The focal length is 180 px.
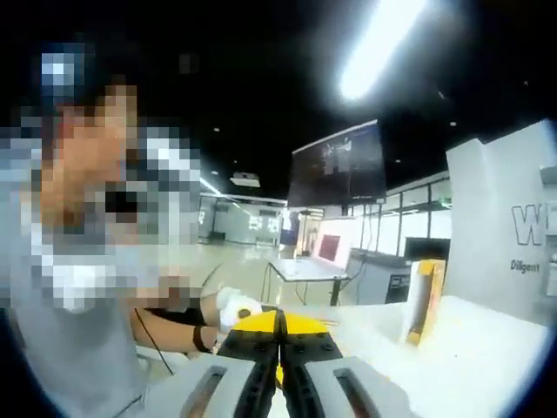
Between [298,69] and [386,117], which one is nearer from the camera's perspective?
[298,69]

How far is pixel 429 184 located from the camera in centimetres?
279.0

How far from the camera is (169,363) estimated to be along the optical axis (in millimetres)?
347

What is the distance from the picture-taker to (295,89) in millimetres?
1754

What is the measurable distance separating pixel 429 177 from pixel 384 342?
3899 millimetres

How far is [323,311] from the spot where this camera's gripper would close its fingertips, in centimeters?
57.8

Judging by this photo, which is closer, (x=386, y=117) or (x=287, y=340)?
(x=287, y=340)

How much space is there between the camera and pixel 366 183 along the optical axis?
25.28 inches

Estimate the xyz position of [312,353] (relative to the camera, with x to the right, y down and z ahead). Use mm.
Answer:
(13, 55, 63)

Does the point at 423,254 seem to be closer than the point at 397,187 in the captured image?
Yes

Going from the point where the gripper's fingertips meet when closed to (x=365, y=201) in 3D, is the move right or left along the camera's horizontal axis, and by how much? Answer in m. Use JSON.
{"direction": "right", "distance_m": 0.315}

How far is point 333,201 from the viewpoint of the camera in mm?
790

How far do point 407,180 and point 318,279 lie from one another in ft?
12.70

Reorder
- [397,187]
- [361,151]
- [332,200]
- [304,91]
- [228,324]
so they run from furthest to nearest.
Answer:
[397,187] > [304,91] > [332,200] > [361,151] > [228,324]

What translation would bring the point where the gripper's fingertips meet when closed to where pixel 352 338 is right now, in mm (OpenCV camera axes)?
(194, 269, 296)

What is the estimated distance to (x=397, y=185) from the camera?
3571 millimetres

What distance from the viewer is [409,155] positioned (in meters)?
2.48

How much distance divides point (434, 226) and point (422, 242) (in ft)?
1.34

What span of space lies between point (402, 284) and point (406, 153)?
7.139ft

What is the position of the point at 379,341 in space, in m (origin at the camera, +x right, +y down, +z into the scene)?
(0.279, 0.330, 0.385)

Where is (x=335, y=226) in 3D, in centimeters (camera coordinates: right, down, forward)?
(26.2, 0.9, 85.8)

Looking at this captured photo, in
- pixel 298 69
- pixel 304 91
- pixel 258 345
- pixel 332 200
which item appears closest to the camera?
pixel 258 345

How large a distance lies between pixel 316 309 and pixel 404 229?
12.768 feet

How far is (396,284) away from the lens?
187.1cm

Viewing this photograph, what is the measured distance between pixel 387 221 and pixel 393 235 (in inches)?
16.59

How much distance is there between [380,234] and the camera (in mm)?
4144

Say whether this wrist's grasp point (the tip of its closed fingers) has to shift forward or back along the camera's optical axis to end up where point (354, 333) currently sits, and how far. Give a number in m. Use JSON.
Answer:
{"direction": "forward", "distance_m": 0.319}
